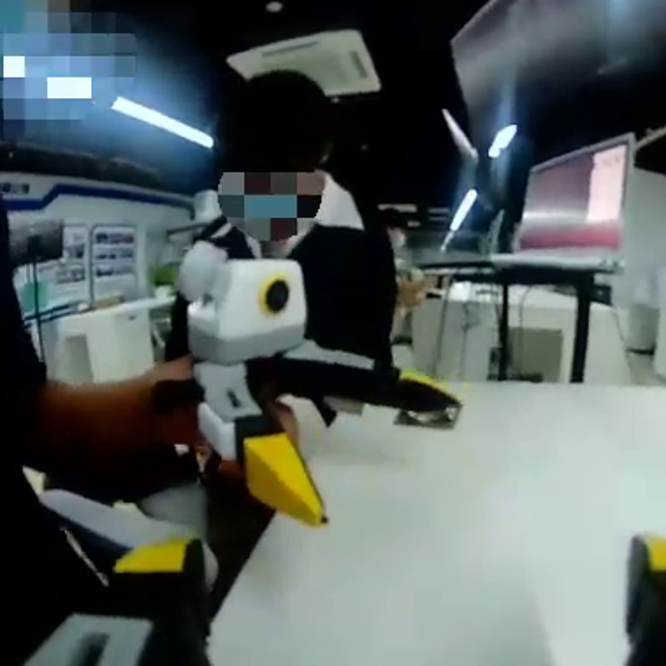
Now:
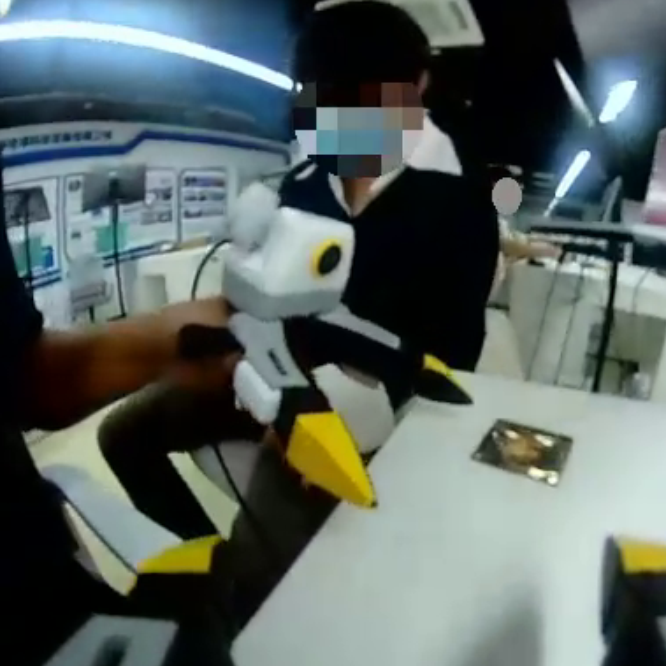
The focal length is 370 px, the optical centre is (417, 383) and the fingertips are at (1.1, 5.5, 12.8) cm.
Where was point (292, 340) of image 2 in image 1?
[253, 378]
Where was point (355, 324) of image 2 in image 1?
[326, 355]
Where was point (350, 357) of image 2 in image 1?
[326, 388]
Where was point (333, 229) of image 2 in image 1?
[280, 271]
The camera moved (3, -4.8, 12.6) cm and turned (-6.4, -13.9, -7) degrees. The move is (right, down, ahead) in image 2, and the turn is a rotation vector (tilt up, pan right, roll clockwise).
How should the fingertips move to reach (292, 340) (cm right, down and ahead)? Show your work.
Match in image 1: (253, 378)
Lens distortion: too large to triangulate
Depth: about 23.4 cm
Right of the camera: about -8.2 cm
Down from the camera: about -2.9 cm
From the fingertips = (right, down, depth) - fingertips = (-8.2, -2.9, 23.4) - (1.1, 5.5, 12.8) = (-9.3, -8.4, 10.6) cm
Between the fingers? no
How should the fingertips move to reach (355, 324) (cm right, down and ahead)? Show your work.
Match in image 1: (326, 355)
Lens distortion: too large to triangulate
Depth: about 27.0 cm
Right of the camera = (x - centre x) * depth / focal length = (355 - 417) * 27.0 / 370 = -4.5 cm
Down from the camera = (y - centre y) * depth / focal length = (324 - 383) * 27.0 / 370 = -4.3 cm
From the fingertips = (right, down, depth) - fingertips = (-4.5, -4.3, 27.0) - (1.1, 5.5, 12.8) = (-5.6, -9.8, 14.2) cm
Between the fingers? no
